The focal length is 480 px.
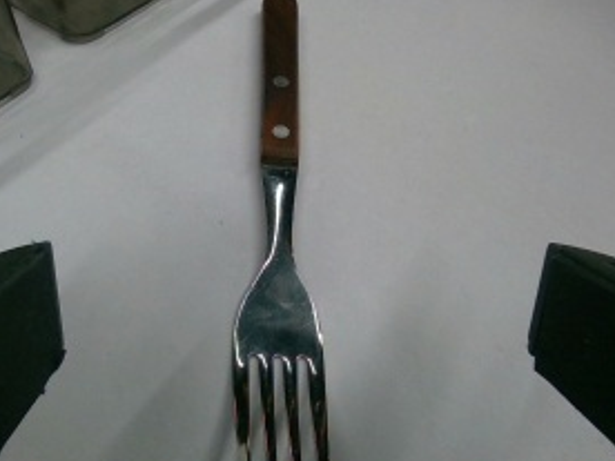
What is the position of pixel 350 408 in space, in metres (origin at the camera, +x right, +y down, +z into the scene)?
(0.011, 0.045, 0.125)

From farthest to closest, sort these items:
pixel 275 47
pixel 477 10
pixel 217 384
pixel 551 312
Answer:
pixel 477 10 → pixel 275 47 → pixel 217 384 → pixel 551 312

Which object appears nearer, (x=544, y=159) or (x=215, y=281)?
(x=215, y=281)

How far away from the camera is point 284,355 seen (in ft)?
0.427

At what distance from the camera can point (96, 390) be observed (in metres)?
0.116

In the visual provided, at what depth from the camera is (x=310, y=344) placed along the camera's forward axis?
5.23 inches

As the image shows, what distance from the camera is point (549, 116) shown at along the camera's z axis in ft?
0.674

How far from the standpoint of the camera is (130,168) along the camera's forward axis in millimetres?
158

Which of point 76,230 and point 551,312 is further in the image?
point 76,230

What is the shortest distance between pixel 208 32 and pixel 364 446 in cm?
17.4

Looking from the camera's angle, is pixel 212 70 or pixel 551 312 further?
pixel 212 70

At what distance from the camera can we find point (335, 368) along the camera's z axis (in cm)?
13.1

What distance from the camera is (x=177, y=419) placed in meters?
0.116

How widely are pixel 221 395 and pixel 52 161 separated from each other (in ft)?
0.321

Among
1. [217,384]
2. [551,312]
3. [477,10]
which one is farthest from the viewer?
[477,10]

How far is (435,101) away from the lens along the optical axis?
201mm

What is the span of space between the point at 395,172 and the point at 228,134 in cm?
6.1

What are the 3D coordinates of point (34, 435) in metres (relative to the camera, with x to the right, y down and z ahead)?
(-0.065, 0.049, 0.107)

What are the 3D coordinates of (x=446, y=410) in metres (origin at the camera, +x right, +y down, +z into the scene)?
(0.035, 0.046, 0.129)

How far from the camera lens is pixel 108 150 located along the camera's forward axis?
0.161 metres

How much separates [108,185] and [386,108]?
4.33 inches

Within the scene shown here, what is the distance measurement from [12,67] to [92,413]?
12.8 cm

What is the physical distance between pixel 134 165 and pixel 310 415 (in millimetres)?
98
